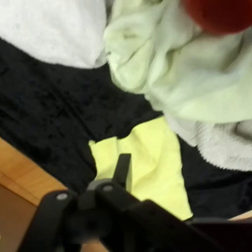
**Question:** Which has the lower depth value, pixel (251, 107) or pixel (79, 104)?
**Answer:** Pixel (251, 107)

**Question:** please estimate depth for pixel (163, 71)
I need it in centimetres. Roughly is fine. Write numbers in words.
**Answer:** Twenty-four centimetres

**Question:** How far does the pale green cloth seen at (225, 87) sit from pixel (135, 54), in centimetres? Roughly is fine. Write numbers in words.
**Answer:** Ten centimetres

**Question:** How far does the pale green cloth seen at (225, 87) lie from the point of view of this shot, in centimetres? Roughly is fine. Write numbers in words.
**Answer:** Twenty-five centimetres

